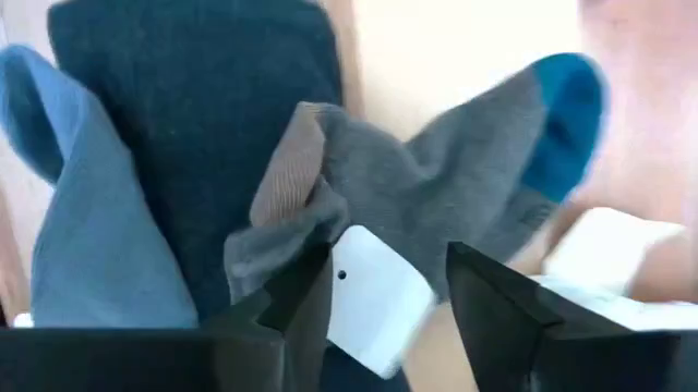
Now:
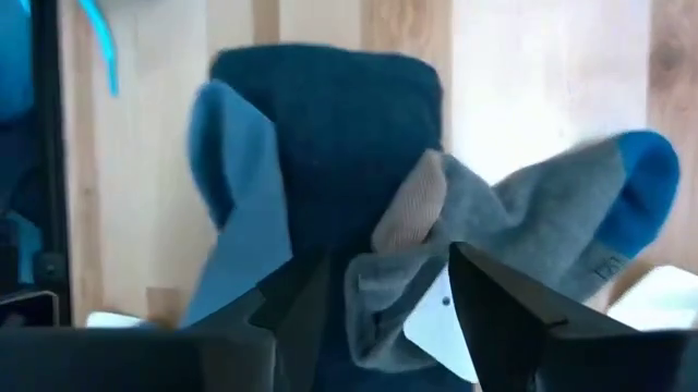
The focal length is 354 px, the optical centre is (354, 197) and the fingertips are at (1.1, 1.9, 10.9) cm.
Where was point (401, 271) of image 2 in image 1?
[286, 243]
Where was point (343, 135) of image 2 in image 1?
[202, 96]
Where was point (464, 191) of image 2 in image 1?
[354, 145]
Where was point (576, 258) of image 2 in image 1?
[500, 209]
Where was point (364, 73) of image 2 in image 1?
[223, 19]
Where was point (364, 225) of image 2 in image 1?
[243, 195]
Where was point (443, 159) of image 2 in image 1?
[322, 112]
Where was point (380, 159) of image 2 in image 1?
[250, 119]
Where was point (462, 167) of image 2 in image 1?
[349, 118]
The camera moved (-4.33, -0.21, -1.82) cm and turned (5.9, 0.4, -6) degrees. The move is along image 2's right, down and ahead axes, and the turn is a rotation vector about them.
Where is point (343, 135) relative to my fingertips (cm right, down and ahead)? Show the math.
Same point in image 1: (202, 96)
Lens distortion: small
Corrected for the turn = (202, 96) rotated by (-5.9, -0.4, 6) degrees = (212, 119)
Parallax in x = 212 - 343 = -131 px
Pixels from centre = 212 - 354 = -142 px
Depth = (focal length * move right - pixels from centre * move ahead) / parallax = (354 * (-4.33) - (-142) * (-1.82)) / (-131) = (-1532.82 - 258.44) / (-131) = -1791.26 / (-131) = 13.7 cm
Right of the camera = (x - centre x) * depth / focal length = (343 - 354) * 13.7 / 354 = -0.4 cm
Down from the camera = (y - centre y) * depth / focal length = (135 - 197) * 13.7 / 354 = -2.4 cm
Offset = (right, down, depth) - fingertips = (-0.4, -2.4, 13.7) - (1.1, 1.9, 10.9) = (-1.5, -4.3, 2.8) cm
Between the fingers? no
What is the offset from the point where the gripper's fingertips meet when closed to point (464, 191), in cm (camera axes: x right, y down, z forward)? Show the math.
Same point in image 1: (354, 145)
Lens distortion: small
Corrected for the turn = (354, 145) rotated by (-5.9, -0.4, 6) degrees = (355, 182)
Parallax in x = 355 - 464 = -109 px
Pixels from centre = 355 - 354 = 1 px
Depth = (focal length * move right - pixels from centre * move ahead) / parallax = (354 * (-4.33) - 1 * (-1.82)) / (-109) = (-1532.82 - (-1.82)) / (-109) = -1531 / (-109) = 14.0 cm
Right of the camera = (x - centre x) * depth / focal length = (464 - 354) * 14.0 / 354 = 4.4 cm
Down from the camera = (y - centre y) * depth / focal length = (191 - 197) * 14.0 / 354 = -0.2 cm
Offset = (right, down, depth) - fingertips = (4.4, -0.2, 14.0) - (1.1, 1.9, 10.9) = (3.3, -2.1, 3.1) cm
Between the fingers? no
